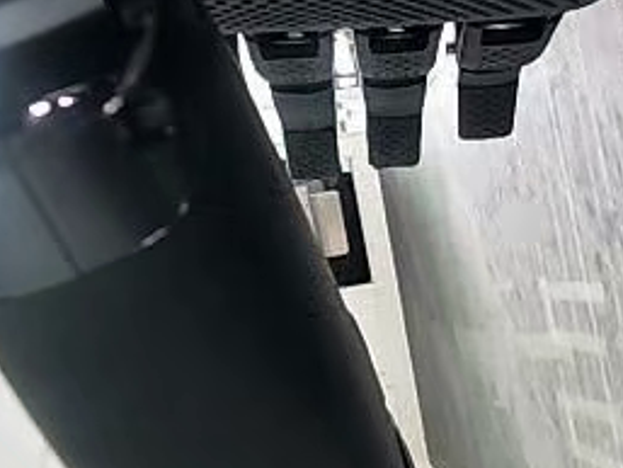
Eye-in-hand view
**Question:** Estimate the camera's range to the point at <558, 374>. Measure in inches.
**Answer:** Around 68.8 in.

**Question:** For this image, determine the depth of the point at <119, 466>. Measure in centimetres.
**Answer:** About 6.9 cm from the camera.

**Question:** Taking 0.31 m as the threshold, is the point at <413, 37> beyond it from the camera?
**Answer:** no

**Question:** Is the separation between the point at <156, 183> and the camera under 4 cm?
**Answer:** no

